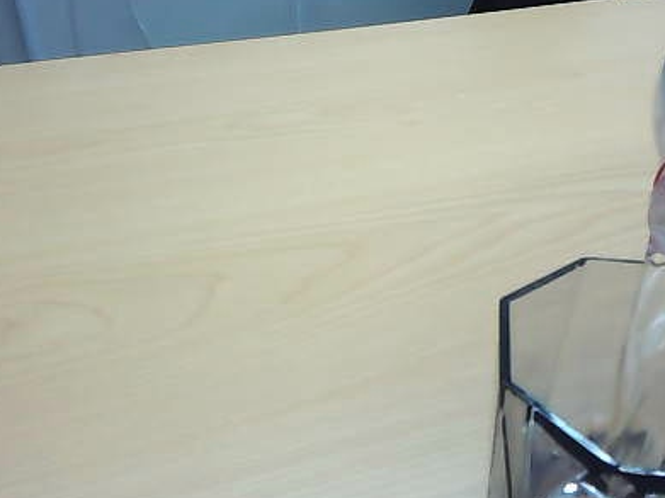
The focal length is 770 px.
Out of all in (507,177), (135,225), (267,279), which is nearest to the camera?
(267,279)

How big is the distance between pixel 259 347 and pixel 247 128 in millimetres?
241

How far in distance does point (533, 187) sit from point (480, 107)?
0.412 ft

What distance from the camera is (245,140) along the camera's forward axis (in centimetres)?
52.7

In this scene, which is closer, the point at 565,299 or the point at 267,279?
the point at 565,299

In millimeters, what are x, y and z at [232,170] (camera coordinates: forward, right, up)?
(487, -62, 49)

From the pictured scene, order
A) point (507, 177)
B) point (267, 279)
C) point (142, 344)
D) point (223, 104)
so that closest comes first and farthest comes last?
point (142, 344)
point (267, 279)
point (507, 177)
point (223, 104)

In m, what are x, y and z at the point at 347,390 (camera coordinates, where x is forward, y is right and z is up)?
(0.316, 0.006, -0.058)

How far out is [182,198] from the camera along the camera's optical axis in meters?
0.460

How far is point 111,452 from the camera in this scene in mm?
293

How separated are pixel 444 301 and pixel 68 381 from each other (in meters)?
0.169

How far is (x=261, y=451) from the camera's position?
0.951 feet

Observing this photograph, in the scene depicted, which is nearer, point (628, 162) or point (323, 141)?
point (628, 162)

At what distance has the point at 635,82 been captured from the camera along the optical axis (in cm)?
59.9

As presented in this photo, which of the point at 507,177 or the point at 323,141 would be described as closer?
the point at 507,177

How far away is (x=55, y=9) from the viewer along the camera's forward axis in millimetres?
1729

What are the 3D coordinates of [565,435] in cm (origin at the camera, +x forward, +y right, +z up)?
(15.4, 4.8, -3.8)

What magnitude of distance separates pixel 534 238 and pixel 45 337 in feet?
0.808

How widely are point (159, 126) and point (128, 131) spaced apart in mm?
21

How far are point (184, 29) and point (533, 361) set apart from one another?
1.748m

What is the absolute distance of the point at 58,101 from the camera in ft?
1.951

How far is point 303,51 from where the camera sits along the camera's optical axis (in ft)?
2.233

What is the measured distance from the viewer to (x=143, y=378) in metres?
0.327
